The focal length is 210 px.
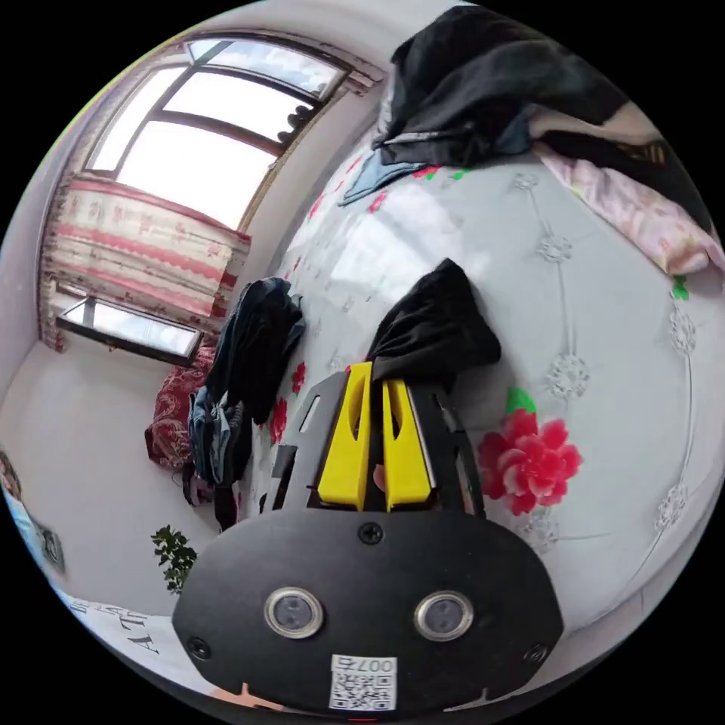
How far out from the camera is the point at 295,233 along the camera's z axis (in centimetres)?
143.6

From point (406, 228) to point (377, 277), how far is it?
116mm

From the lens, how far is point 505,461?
155 mm

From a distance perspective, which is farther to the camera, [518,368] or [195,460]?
[195,460]

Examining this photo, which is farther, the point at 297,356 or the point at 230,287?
the point at 230,287

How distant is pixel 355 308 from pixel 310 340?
20.2 cm

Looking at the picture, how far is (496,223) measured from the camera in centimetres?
20.6

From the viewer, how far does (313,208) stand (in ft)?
4.098

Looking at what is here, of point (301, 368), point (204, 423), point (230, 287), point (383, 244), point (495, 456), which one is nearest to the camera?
point (495, 456)

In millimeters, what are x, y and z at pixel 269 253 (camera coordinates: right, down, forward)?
(-849, -1032, 1621)

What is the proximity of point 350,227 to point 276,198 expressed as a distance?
56.21 inches

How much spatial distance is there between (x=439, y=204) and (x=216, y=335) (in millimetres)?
2171

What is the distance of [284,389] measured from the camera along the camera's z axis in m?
0.653

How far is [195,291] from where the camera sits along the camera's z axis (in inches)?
58.51

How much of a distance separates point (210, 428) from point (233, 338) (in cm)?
43.0

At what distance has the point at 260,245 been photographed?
1545mm

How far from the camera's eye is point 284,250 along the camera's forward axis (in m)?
1.516

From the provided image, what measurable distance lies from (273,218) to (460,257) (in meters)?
1.889

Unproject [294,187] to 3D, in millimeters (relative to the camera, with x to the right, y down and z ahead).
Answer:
(-600, -1553, 1361)

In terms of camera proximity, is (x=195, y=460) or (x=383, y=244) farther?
(x=195, y=460)

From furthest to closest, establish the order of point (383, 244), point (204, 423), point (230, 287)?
point (230, 287), point (204, 423), point (383, 244)

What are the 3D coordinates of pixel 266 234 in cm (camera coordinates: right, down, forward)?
(-85.0, -116.5, 150.7)

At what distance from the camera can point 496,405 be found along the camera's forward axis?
17.7 cm
